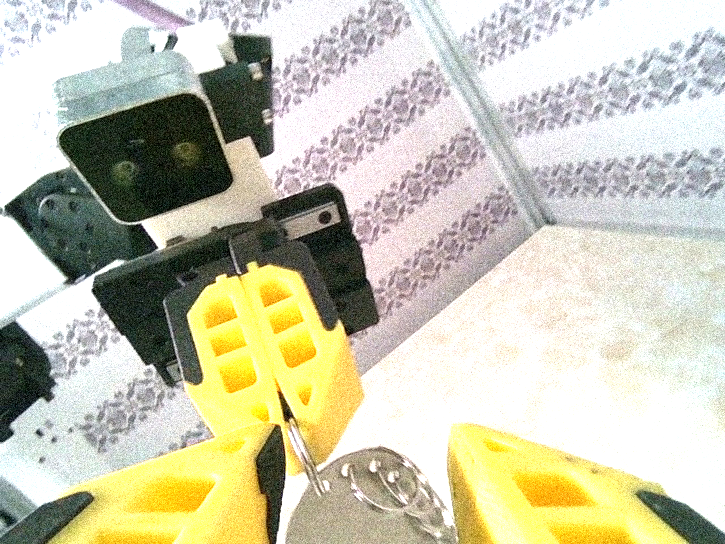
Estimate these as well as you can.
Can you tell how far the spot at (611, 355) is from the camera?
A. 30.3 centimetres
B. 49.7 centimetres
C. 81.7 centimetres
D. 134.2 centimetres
B.
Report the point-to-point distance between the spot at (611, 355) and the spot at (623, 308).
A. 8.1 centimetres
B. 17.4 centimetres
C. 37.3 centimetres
A.
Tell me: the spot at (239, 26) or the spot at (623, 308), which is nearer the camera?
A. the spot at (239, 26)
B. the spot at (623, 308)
B.
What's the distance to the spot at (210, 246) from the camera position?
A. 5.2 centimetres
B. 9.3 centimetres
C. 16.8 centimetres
C.
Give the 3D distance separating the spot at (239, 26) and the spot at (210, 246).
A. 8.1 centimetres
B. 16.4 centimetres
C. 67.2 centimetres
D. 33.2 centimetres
C.
